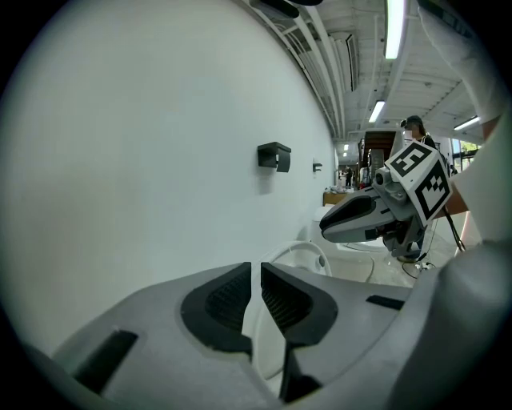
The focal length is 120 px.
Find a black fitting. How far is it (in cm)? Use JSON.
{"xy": [275, 157], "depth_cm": 53.0}
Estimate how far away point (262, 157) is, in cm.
55.5
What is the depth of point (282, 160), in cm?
55.3
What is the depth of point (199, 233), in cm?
36.9
